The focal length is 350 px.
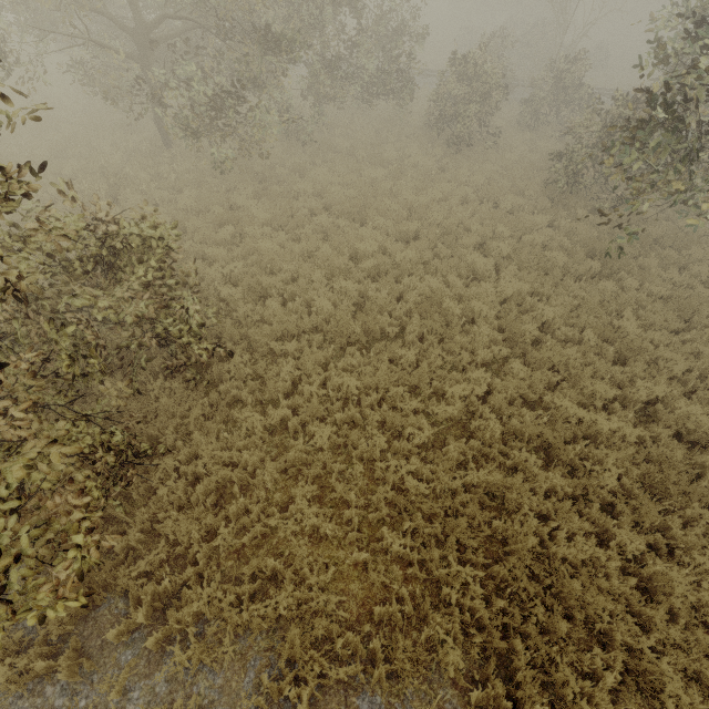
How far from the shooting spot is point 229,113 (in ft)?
34.7

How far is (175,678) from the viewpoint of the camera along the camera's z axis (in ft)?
14.1

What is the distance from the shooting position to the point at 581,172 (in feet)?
41.2

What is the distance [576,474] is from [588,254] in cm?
824

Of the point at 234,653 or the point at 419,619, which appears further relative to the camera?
the point at 419,619

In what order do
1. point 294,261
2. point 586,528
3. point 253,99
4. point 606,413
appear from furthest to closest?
point 253,99 > point 294,261 > point 606,413 > point 586,528

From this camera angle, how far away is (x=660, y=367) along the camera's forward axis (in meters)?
8.03

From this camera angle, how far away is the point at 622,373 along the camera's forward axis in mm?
8148

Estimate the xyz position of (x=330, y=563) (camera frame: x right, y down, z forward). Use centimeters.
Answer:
(-36, 315, 535)

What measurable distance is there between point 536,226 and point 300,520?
11810 mm

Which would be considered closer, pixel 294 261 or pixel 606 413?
pixel 606 413

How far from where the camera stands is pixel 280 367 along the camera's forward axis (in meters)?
7.57

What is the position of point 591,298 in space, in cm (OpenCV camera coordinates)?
(613, -145, 920)

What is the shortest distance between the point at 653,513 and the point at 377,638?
4576 mm

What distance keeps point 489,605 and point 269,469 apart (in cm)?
384

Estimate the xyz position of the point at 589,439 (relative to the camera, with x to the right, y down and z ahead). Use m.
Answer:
(4.67, 1.68, 7.04)

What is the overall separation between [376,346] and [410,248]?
155 inches

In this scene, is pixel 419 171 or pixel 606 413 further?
pixel 419 171

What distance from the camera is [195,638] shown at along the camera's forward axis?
458 cm

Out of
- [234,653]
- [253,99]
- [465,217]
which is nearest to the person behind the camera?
[234,653]

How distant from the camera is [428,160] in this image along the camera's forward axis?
47.8 feet

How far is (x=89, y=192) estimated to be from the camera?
11336 mm

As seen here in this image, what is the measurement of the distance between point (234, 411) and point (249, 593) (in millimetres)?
3096
